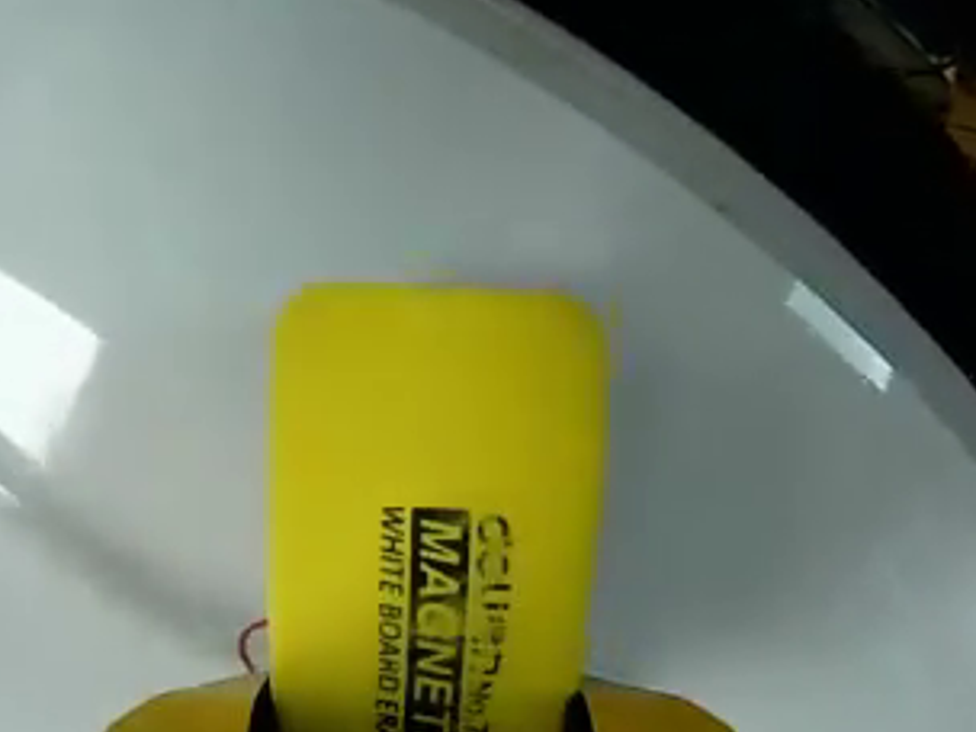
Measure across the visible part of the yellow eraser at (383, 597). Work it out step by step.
True size ≈ 4.8 cm
Edges: (266, 595), (587, 603)
Size in the image = √((587 − 266)² + (603 − 595)²) = 321 px
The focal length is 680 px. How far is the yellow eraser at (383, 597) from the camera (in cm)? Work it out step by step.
Depth = focal length × true size ÷ size in the image = 680 × 4.8 ÷ 321 = 10.2 cm
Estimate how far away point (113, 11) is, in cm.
13.2
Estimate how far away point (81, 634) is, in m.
0.145
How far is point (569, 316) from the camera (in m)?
0.098
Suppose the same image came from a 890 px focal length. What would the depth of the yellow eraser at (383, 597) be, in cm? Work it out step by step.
Depth = focal length × true size ÷ size in the image = 890 × 4.8 ÷ 321 = 13.3 cm
